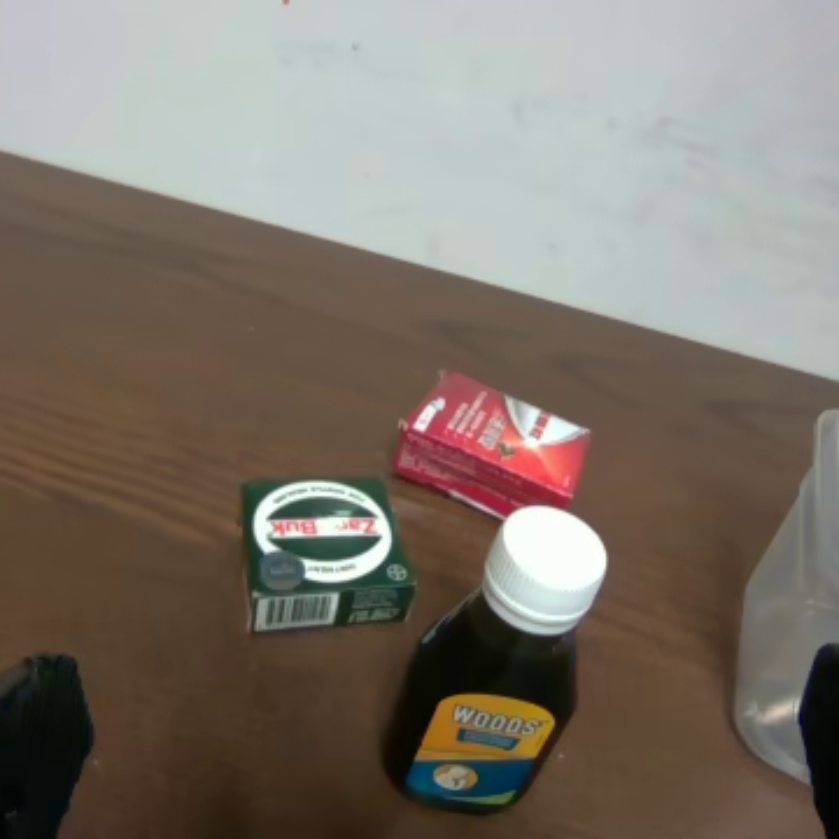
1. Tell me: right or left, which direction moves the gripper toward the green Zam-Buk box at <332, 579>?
Left.
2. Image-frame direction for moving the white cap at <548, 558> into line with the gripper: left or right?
Left.
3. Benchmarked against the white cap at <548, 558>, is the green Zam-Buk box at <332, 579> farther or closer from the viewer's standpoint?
Farther.
